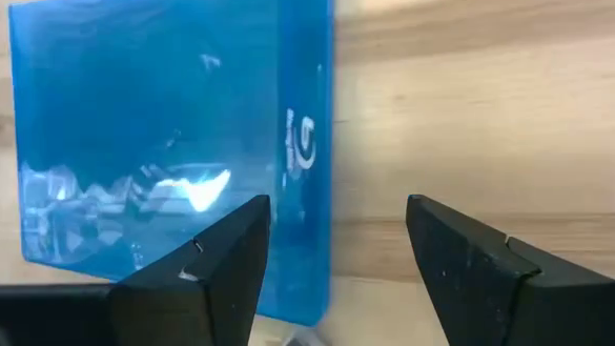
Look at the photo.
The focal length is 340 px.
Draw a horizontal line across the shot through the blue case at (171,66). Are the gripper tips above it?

No.

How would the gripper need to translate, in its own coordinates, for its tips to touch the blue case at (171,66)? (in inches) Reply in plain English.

Approximately 2.9 inches left, 1.6 inches up and 2.3 inches forward.

